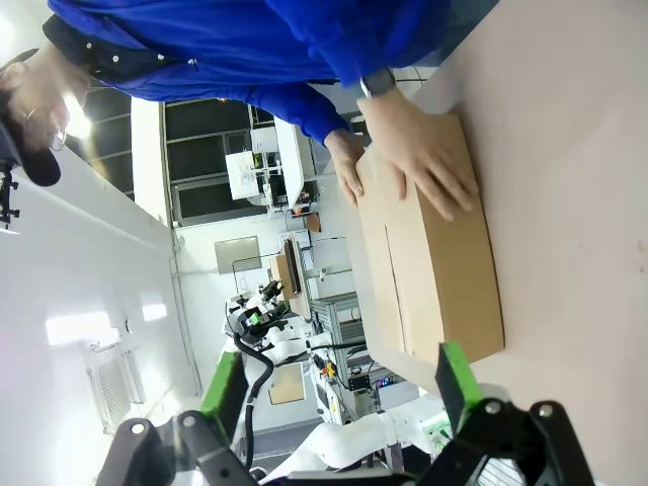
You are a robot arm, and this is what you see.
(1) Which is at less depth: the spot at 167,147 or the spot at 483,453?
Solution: The spot at 483,453
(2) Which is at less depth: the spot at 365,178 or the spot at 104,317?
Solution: The spot at 365,178
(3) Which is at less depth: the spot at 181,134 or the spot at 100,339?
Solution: The spot at 100,339
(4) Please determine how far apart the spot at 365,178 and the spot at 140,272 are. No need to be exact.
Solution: Roughly 4.0 meters
